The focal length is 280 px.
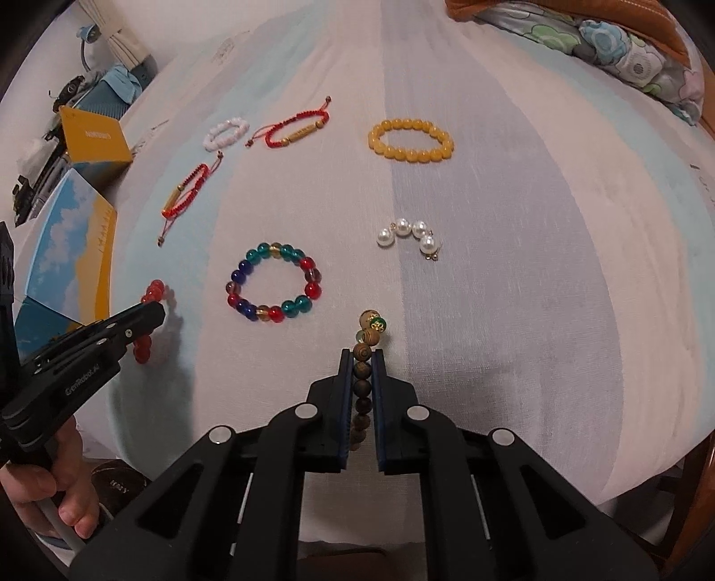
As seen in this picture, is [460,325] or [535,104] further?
[535,104]

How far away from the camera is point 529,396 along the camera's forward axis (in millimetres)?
128

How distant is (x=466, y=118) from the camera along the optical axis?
21.6 cm

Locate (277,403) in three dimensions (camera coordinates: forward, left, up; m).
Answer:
(0.150, 0.052, -0.067)

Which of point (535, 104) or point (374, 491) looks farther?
point (535, 104)

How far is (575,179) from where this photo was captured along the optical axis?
6.78 inches

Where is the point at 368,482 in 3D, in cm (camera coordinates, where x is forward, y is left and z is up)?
(12.6, -0.2, -10.6)

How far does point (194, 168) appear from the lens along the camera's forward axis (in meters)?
0.259

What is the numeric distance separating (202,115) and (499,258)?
1.659 feet

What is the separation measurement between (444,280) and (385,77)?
295 mm

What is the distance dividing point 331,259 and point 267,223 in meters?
0.065

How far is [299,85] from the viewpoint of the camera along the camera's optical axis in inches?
12.14

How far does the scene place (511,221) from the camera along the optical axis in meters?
0.168

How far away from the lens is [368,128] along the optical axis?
225 mm

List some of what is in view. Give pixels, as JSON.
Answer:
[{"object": "wooden bead bracelet", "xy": [364, 371]}]

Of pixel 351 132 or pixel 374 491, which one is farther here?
pixel 351 132

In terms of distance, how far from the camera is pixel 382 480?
12.5 centimetres

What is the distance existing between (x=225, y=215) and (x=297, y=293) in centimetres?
10.9
